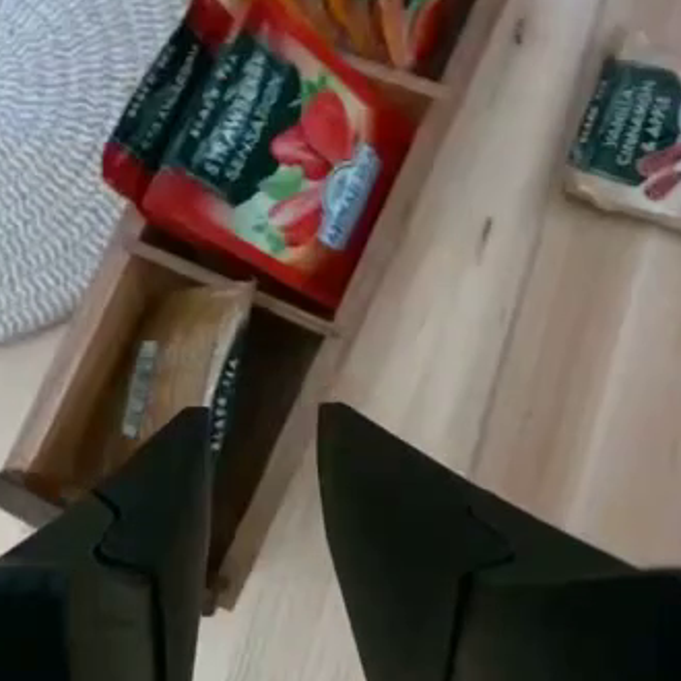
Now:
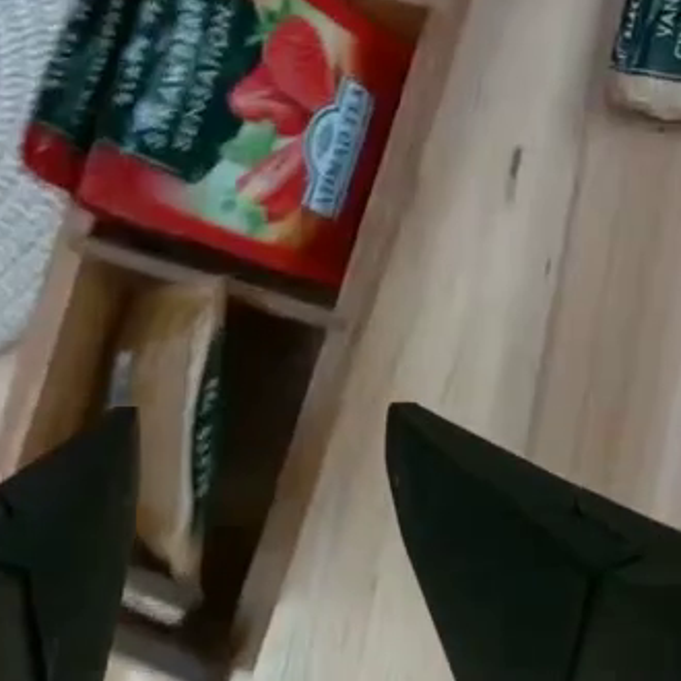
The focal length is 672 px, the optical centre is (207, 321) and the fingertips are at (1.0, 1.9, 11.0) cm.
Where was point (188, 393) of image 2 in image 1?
[210, 375]
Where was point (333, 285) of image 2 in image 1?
[332, 304]
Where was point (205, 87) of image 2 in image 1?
[254, 134]
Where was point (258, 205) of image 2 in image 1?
[282, 232]
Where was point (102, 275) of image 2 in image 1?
[142, 273]
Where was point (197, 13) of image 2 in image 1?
[256, 77]
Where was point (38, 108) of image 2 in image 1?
[117, 130]
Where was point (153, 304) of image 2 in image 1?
[182, 302]
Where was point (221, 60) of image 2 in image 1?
[269, 115]
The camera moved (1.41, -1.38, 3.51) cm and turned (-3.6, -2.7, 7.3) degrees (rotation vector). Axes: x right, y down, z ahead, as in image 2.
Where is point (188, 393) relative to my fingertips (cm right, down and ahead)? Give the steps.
In image 1: (210, 375)
Lens distortion: small
With the camera's turn undone = (210, 375) rotated by (3.6, 2.7, -7.3) degrees = (246, 330)
Shift in y = 330 − 393 = -63 px
Pixels from centre = 330 − 321 = 9 px
Depth = (focal length × move down − pixels from centre × move ahead) ÷ shift = (672 × (-1.38) − 9 × 3.51) ÷ (-63) = (-927.36 − 31.59) ÷ (-63) = -958.95 ÷ (-63) = 15.2 cm
Right of the camera = (x − centre x) × depth ÷ focal length = (188 − 207) × 15.2 ÷ 672 = -0.4 cm
Down from the camera = (y − centre y) × depth ÷ focal length = (393 − 321) × 15.2 ÷ 672 = 1.6 cm
From the fingertips = (right, down, depth) − fingertips = (-0.4, 1.6, 15.2) − (1.0, 1.9, 11.0) = (-1.4, -0.3, 4.2) cm
Between the fingers? no
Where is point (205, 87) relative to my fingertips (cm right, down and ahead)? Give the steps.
In image 1: (254, 134)
Lens distortion: small
With the camera's turn undone = (254, 134) rotated by (3.6, 2.7, -7.3) degrees = (260, 80)
Shift in x = 260 − 205 = 55 px
Pixels from centre = 260 − 207 = 53 px
Depth = (focal length × move right − pixels from centre × move ahead) ÷ shift = (672 × 1.41 − 53 × 3.51) ÷ 55 = (947.52 − 186.03) ÷ 55 = 761.49 ÷ 55 = 13.8 cm
Right of the camera = (x − centre x) × depth ÷ focal length = (205 − 207) × 13.8 ÷ 672 = 0.0 cm
Down from the camera = (y − centre y) × depth ÷ focal length = (87 − 321) × 13.8 ÷ 672 = -4.8 cm
From the fingertips = (right, down, depth) − fingertips = (0.0, -4.8, 13.8) − (1.0, 1.9, 11.0) = (-1.0, -6.7, 2.8) cm
Between the fingers? no
